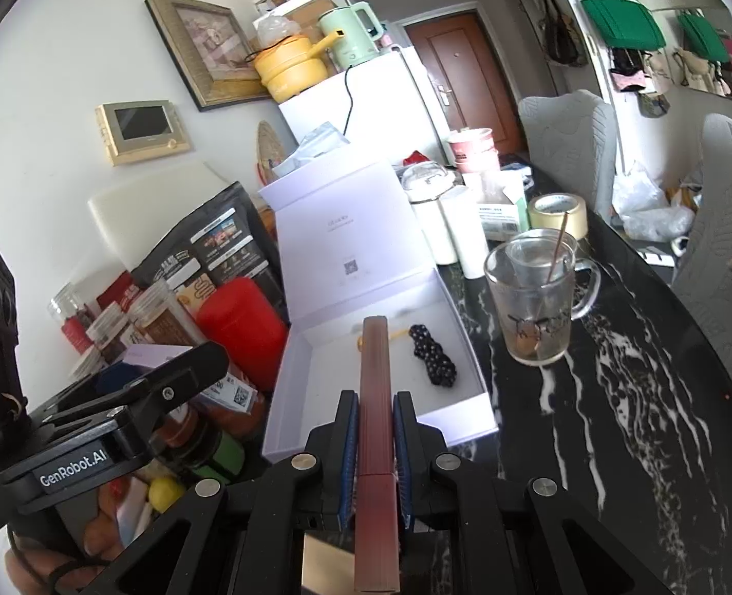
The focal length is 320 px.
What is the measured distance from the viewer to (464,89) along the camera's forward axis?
3034 millimetres

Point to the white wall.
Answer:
(49,53)

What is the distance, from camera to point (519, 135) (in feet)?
10.46

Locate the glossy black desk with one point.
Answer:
(639, 377)

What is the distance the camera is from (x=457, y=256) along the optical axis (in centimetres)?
49.8

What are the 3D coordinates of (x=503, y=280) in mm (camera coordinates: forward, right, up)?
(285, 132, 18)

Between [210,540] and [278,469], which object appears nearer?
[210,540]

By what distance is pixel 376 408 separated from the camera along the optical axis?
0.12 meters

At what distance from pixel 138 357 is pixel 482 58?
4.11 metres

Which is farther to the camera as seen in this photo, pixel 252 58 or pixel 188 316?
pixel 252 58

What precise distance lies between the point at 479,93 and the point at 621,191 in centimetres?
247.6

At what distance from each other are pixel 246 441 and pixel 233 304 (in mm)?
186

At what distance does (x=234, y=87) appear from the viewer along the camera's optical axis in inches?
30.71

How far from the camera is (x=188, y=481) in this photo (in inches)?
13.32

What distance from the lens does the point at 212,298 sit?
417mm

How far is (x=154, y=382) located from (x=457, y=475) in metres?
0.11

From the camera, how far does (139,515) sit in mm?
274

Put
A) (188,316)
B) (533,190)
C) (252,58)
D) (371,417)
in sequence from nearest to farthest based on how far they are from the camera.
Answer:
(371,417), (188,316), (533,190), (252,58)

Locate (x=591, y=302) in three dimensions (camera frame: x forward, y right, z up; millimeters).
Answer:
(271, 235, -2)
